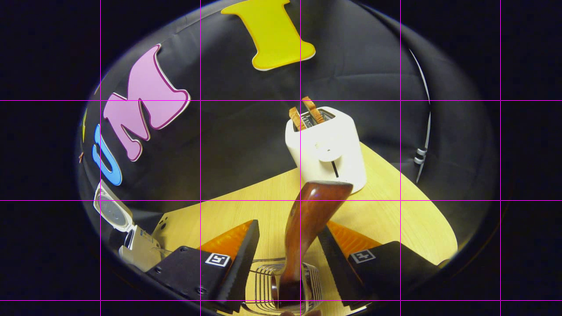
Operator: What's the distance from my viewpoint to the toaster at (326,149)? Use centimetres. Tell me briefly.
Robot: 20.5 cm or so.
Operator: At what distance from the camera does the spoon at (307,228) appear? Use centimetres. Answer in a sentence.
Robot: The camera is 7.4 cm from the spoon at (307,228).
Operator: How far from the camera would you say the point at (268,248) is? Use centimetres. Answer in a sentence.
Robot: I'd say 22.8 cm.
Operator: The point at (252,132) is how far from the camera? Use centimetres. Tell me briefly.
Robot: Approximately 36.1 cm.
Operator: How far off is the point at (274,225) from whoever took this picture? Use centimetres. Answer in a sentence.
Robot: It's roughly 27.8 cm from the lens.
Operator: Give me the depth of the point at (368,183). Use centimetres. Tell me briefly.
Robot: Looks like 26.4 cm.
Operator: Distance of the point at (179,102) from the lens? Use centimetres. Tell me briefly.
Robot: 23.0 cm or so.
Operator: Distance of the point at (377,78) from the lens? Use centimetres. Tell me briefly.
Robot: Around 25.4 cm.
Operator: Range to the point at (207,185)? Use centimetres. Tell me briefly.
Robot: 44.7 cm or so.
